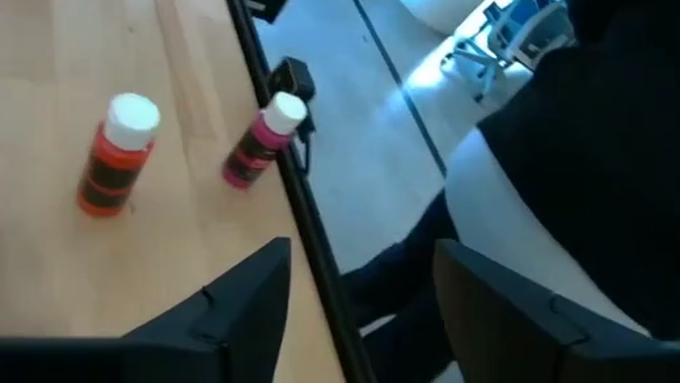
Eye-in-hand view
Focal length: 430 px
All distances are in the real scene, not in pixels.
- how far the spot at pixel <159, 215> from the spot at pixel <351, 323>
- It's about 7.3 in.
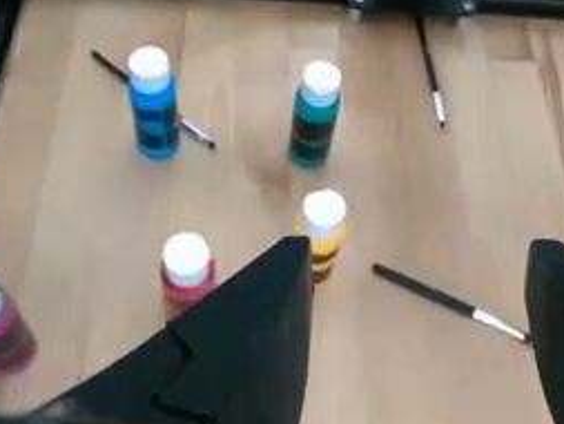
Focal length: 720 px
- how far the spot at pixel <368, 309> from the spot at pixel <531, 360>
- It's about 4.9 in.
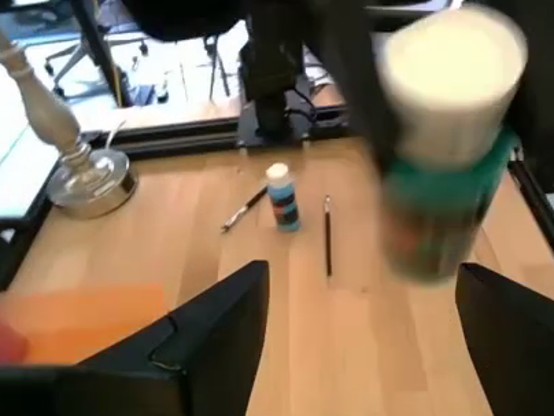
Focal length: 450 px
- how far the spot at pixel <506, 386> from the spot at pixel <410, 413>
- It's about 15.4 in.
